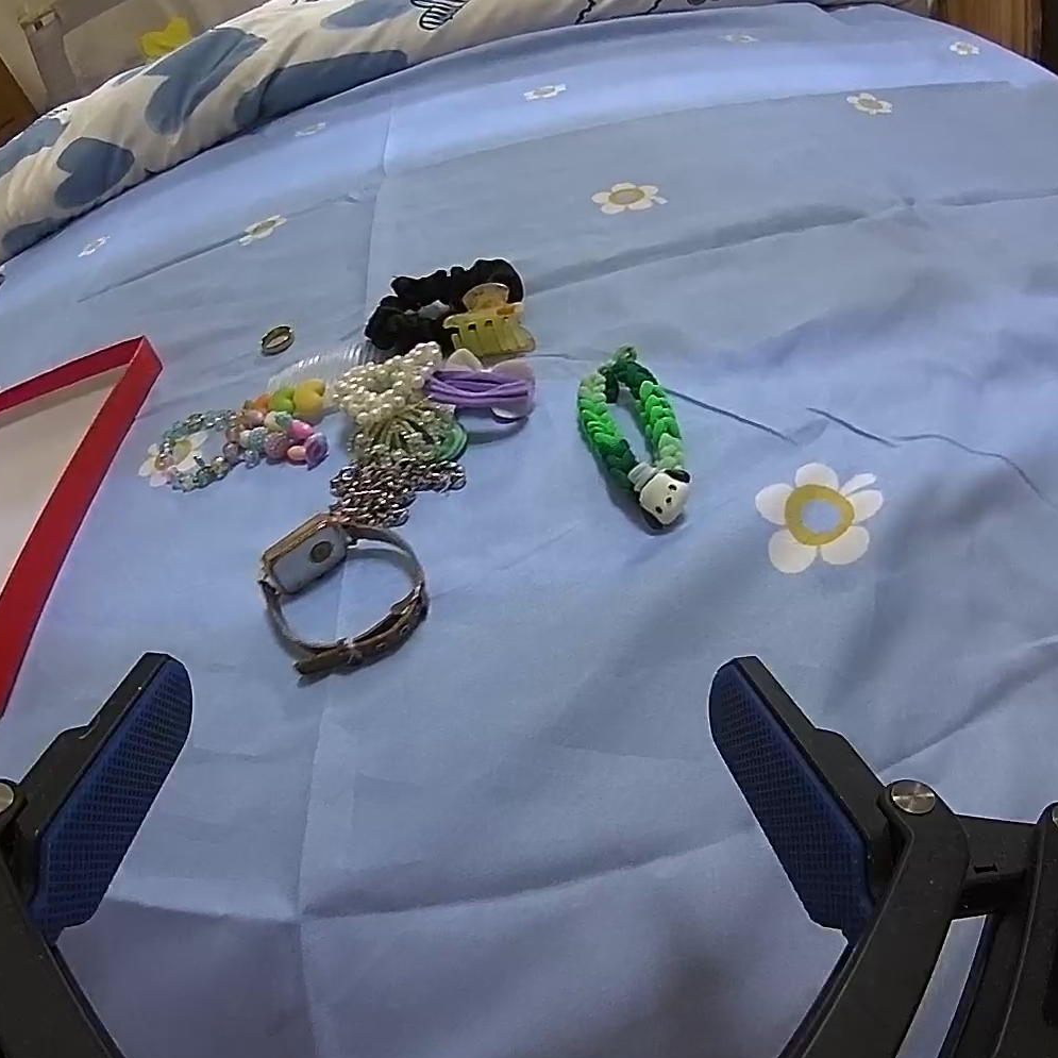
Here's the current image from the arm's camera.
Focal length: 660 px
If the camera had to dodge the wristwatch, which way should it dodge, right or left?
Right.
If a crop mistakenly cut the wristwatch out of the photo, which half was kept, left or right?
Right.
